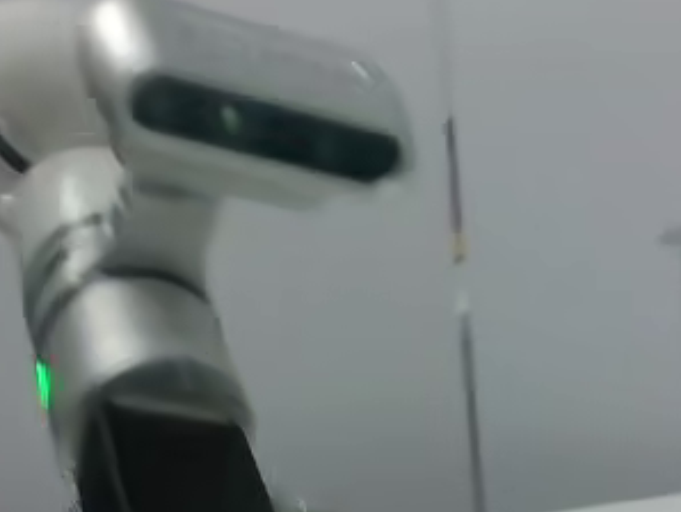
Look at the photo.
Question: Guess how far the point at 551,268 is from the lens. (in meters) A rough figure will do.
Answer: Around 0.91m

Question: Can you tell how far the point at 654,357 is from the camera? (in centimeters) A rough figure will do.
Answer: Around 92cm

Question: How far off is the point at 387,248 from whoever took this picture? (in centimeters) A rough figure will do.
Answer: Around 90cm

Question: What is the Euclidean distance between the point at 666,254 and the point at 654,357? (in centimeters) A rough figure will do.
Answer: Around 7cm

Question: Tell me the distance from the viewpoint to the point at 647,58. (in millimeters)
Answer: Around 893mm

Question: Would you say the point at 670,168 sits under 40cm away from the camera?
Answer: No

